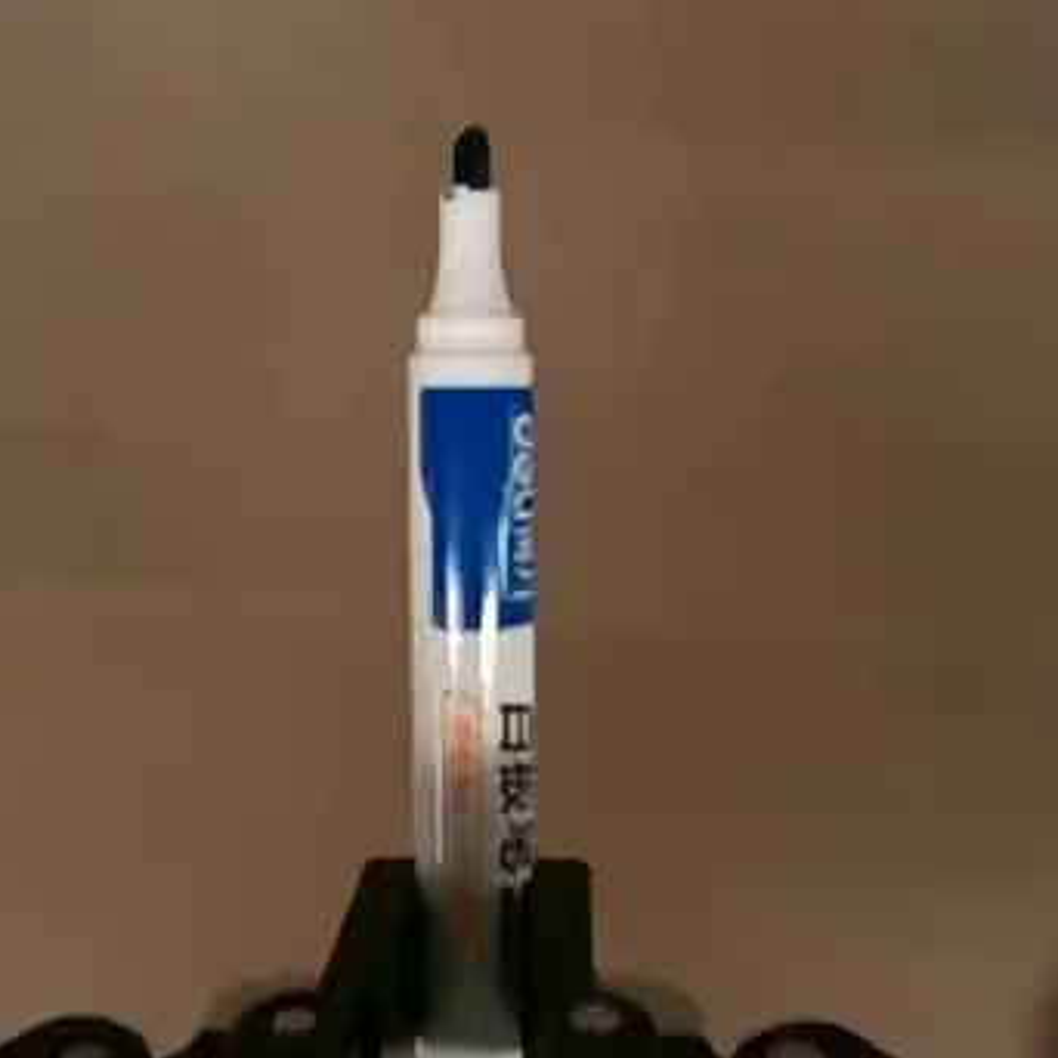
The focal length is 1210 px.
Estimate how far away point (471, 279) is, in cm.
13.2
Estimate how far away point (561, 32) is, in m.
0.251
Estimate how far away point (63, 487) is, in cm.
29.7
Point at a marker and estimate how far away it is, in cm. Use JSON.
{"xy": [471, 502], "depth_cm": 13.2}
